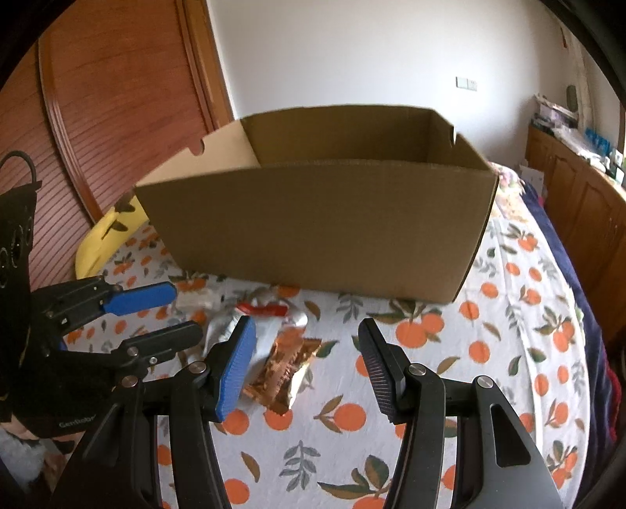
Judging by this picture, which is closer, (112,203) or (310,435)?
(310,435)

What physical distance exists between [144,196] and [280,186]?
143mm

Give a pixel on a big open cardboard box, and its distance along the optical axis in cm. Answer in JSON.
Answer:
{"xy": [325, 227], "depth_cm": 15.6}

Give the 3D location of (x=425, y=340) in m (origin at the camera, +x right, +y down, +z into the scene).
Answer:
(0.090, 0.061, 0.161)

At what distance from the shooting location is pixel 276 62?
1.385 meters

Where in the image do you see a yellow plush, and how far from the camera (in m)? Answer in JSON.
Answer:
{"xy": [106, 239], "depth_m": 0.474}

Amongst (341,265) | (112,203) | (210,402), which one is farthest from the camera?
(112,203)

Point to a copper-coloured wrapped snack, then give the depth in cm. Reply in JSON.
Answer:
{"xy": [286, 364], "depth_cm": 14.9}

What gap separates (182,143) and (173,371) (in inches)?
38.24

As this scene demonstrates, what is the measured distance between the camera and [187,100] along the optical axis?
30.80 inches

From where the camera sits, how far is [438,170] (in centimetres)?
10.6

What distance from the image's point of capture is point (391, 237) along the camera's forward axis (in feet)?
0.482

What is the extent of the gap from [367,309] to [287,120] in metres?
0.289

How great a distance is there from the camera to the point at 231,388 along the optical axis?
74 mm

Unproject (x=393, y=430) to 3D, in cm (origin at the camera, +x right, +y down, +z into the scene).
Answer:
(5.5, 10.9, 11.8)

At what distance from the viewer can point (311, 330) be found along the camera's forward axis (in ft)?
0.609

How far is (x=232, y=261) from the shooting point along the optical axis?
216 mm

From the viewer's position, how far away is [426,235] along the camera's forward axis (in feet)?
0.450

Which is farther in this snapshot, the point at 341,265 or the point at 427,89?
the point at 427,89

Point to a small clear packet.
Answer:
[196,302]

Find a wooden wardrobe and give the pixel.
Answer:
(117, 98)

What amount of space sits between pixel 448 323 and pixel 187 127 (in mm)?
1105
